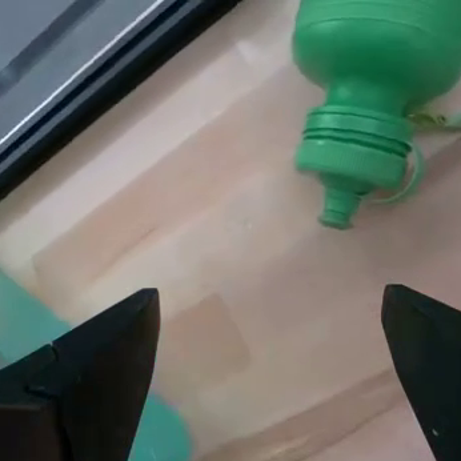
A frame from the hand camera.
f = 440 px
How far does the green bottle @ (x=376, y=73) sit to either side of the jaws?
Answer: Looks like 0.042 m right.
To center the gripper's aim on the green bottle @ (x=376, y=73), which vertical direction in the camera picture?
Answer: Head up to aim at the green bottle @ (x=376, y=73).
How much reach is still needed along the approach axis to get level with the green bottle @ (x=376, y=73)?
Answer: Something like 0.083 m.
